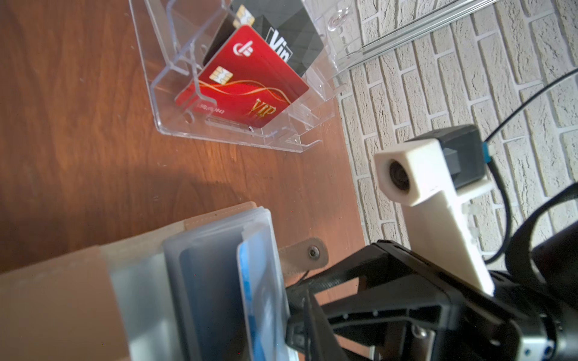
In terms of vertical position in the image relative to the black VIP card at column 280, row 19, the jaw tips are further down.
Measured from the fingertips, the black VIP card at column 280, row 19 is 0.133m away.
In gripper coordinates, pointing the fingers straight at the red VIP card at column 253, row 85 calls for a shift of 0.018m left and 0.083m up.
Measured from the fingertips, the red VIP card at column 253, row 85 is 0.112m away.
